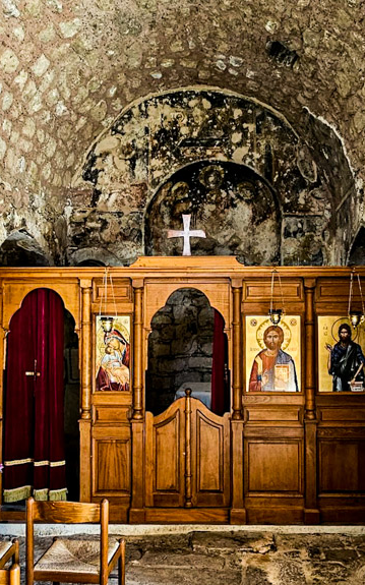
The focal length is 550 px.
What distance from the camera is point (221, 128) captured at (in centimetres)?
660

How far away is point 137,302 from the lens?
4.95 metres

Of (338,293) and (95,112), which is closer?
(338,293)

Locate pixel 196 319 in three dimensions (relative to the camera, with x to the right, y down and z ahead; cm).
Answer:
(19, 37, 736)

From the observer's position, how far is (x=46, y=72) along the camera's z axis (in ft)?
15.4

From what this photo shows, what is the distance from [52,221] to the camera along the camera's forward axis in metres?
6.05

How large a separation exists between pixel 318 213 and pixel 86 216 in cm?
272

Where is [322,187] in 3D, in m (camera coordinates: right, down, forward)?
(1.62, -1.20, 6.48)

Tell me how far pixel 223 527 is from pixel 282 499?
22.7 inches

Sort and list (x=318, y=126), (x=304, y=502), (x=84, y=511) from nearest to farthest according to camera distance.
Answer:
(x=84, y=511), (x=304, y=502), (x=318, y=126)

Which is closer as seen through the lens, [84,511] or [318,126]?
[84,511]

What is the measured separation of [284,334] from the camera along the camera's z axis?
16.1ft

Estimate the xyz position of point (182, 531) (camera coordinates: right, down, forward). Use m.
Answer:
(0.00, 2.07, 4.69)

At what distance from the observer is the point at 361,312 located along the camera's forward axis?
4.89 m

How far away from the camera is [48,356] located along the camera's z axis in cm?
518

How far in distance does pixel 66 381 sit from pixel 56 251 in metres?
1.70

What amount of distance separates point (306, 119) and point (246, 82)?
77 cm

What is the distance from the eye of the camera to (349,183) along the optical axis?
554 centimetres

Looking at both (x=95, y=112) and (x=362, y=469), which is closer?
(x=362, y=469)

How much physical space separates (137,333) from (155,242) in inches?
93.4

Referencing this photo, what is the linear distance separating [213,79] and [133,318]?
299 centimetres

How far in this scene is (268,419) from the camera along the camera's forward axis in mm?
4860

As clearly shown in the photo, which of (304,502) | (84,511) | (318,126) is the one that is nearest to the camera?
(84,511)
